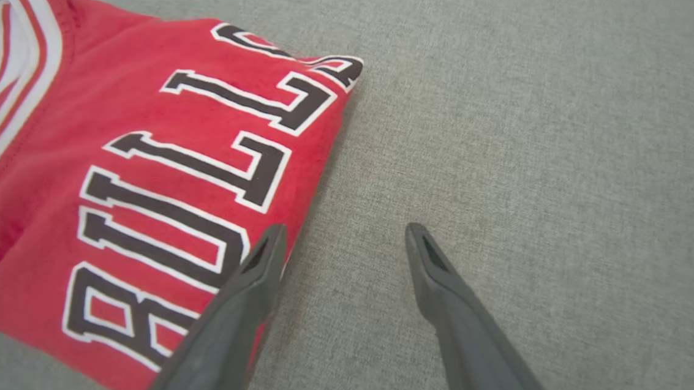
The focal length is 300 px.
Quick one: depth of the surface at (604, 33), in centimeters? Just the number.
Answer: 16.8
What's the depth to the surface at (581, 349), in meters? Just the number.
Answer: 0.107
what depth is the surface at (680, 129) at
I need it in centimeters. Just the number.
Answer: 13.8
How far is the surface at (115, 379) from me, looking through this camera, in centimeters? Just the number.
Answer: 10.6
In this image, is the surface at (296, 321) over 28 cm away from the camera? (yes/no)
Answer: no
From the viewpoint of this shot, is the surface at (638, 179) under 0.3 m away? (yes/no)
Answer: yes
